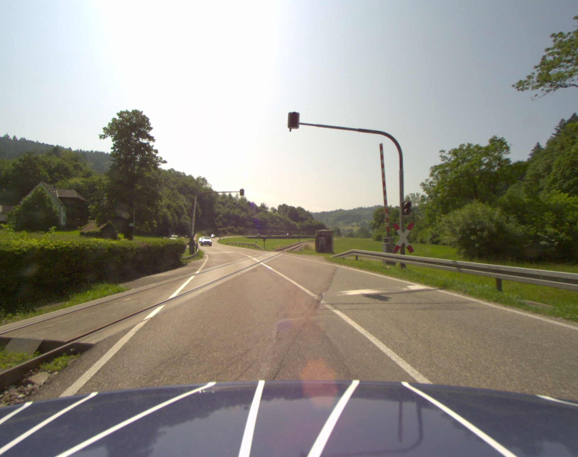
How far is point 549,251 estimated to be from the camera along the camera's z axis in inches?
888

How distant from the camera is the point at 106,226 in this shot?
6123 centimetres

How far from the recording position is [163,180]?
57.9 metres

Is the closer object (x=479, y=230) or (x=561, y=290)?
(x=561, y=290)

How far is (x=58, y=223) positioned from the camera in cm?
6945

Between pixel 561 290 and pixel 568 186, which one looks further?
pixel 568 186

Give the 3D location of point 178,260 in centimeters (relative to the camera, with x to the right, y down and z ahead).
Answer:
(-646, 183, 1532)

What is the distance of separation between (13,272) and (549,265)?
27680 mm

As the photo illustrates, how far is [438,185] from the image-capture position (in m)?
33.4

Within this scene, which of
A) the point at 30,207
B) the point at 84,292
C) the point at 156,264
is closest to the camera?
the point at 84,292

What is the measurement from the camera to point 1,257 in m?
5.61

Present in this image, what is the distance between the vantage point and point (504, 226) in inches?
912

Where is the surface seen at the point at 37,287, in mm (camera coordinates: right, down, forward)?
(-6637, 1550, 6603)

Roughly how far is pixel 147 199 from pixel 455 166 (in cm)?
5508

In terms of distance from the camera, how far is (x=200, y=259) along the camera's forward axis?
19.6 m

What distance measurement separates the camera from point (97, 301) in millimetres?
6572

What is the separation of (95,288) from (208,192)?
18238 millimetres

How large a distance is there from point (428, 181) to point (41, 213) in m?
84.4

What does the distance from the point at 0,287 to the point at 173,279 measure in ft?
17.6

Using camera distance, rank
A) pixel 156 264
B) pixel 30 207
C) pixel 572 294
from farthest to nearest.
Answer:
pixel 30 207, pixel 156 264, pixel 572 294

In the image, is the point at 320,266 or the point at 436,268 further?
the point at 320,266

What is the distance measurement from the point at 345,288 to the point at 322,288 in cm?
70

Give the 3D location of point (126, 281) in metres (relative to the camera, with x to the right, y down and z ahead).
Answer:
(-6.38, 2.08, 10.14)
